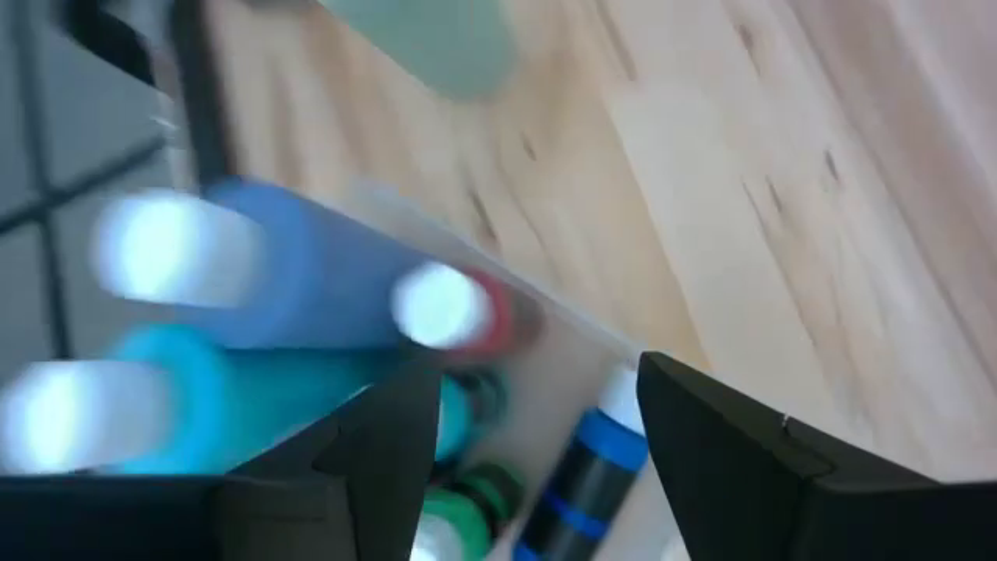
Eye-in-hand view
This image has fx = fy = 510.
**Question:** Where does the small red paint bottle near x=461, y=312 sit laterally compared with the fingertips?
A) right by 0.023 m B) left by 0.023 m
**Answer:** B) left by 0.023 m

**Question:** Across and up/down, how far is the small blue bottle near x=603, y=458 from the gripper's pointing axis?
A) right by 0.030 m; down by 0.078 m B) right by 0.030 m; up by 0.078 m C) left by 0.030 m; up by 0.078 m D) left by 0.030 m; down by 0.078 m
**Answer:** A) right by 0.030 m; down by 0.078 m

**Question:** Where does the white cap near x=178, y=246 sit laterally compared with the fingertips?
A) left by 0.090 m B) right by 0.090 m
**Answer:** A) left by 0.090 m

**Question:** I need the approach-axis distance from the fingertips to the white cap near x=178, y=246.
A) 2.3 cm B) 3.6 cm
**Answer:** A) 2.3 cm

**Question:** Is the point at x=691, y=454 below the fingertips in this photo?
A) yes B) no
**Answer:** A) yes

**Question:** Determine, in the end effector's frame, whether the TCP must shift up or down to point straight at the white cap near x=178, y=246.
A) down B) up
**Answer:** B) up

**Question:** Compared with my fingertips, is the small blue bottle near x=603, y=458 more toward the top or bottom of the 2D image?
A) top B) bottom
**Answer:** B) bottom

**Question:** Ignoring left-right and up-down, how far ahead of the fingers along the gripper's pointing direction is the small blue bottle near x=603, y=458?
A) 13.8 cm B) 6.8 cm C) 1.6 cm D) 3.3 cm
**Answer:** B) 6.8 cm

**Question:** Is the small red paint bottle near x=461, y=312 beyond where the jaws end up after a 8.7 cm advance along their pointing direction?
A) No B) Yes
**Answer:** A) No

